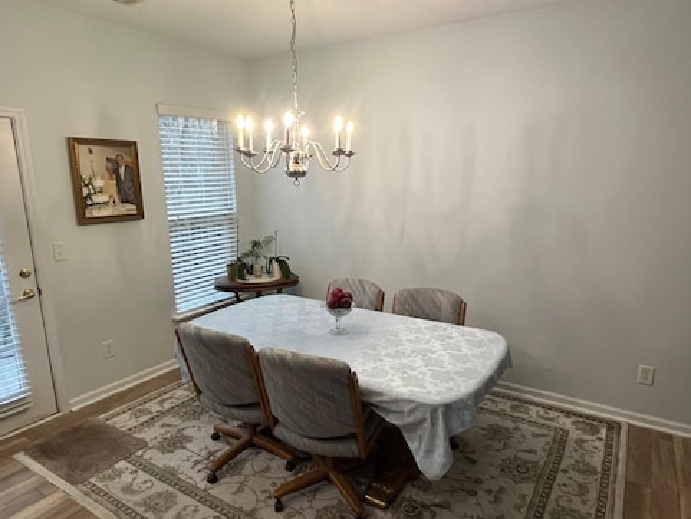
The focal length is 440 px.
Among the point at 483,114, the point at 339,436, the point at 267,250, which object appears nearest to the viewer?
the point at 339,436

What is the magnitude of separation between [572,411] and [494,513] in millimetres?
1285

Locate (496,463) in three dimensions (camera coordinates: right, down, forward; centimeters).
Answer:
(86, 116, 245)

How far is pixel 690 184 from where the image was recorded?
2516 millimetres

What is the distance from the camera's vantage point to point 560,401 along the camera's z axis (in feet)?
10.1

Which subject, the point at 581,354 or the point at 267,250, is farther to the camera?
the point at 267,250

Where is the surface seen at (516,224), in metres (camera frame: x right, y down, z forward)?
(1.20, -0.24, 3.09)

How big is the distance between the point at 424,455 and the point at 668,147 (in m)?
2.27

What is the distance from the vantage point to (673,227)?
2.59 m

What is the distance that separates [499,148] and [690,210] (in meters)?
1.19

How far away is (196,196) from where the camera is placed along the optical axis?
13.2ft

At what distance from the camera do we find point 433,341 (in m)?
2.37

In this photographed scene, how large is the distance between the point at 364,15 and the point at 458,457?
114 inches

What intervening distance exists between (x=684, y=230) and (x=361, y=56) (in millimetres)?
2565

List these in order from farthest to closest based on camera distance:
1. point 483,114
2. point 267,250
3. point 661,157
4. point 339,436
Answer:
point 267,250 → point 483,114 → point 661,157 → point 339,436

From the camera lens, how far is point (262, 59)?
4.19 metres

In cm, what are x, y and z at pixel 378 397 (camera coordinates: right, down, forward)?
(14, 59, 188)

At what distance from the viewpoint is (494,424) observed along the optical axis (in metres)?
2.87

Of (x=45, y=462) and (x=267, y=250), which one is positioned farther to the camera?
(x=267, y=250)

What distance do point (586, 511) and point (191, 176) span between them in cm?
372

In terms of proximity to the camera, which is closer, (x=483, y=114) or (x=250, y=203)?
(x=483, y=114)

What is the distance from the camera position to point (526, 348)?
318 cm

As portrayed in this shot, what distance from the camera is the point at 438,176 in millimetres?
3342
